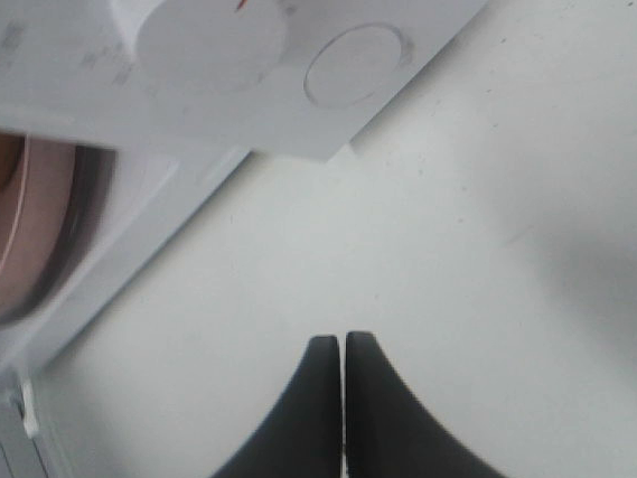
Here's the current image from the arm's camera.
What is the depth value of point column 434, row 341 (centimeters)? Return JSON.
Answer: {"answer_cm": 20.8}
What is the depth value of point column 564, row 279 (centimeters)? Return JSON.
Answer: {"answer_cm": 18.0}
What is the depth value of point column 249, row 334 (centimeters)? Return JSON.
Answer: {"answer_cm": 27.3}
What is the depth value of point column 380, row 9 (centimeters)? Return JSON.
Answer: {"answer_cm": 15.5}
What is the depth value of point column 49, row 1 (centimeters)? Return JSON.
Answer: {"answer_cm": 11.7}
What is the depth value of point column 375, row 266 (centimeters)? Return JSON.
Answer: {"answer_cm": 22.8}
